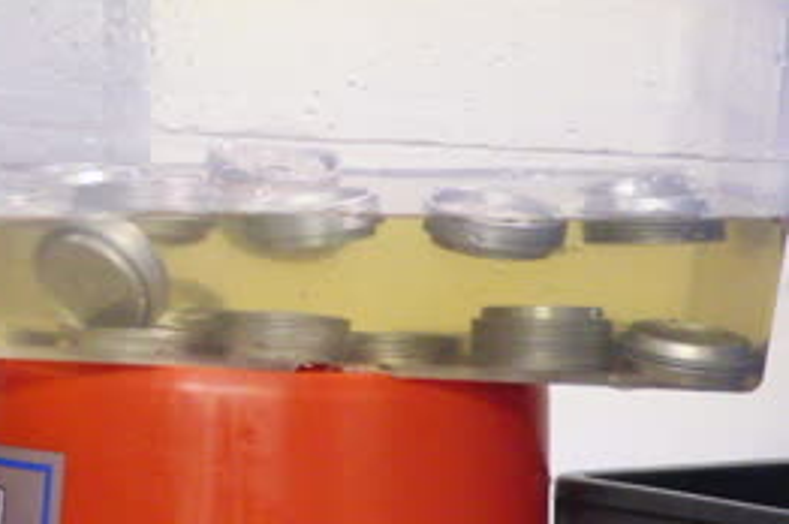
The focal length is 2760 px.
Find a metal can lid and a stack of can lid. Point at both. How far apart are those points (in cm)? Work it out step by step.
Metal can lid: pixel (688, 344), depth ≈ 133.6 cm
Stack of can lid: pixel (543, 338), depth ≈ 133.3 cm
Offset across the image ≈ 7.1 cm
Depth offset = 133.6 − 133.3 = 0.3 cm
Straight-line distance = √(offset across the image² + depth offset²) = √(7.1² + 0.3²) = 7.1 cm
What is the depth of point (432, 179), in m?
1.417
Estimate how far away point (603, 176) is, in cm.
141.1
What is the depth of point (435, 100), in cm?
141.4
